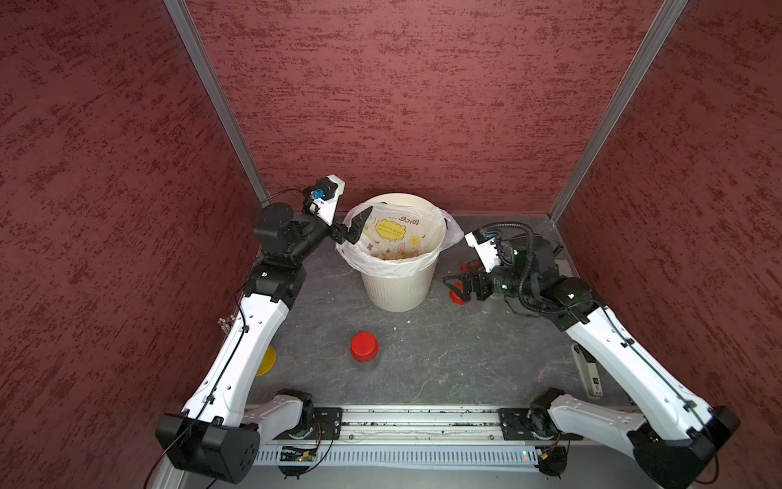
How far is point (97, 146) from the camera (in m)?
0.546
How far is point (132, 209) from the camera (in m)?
0.619
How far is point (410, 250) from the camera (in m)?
0.978
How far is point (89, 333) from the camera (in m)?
0.534
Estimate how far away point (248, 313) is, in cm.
45.9
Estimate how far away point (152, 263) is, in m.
0.670
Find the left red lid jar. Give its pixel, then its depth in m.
(365, 346), 0.758 m
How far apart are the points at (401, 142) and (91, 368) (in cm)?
92.8
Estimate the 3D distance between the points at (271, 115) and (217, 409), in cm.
85.2
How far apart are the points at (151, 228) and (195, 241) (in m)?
0.141
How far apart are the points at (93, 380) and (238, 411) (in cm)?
36.6
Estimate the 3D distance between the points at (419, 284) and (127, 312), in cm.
66.0
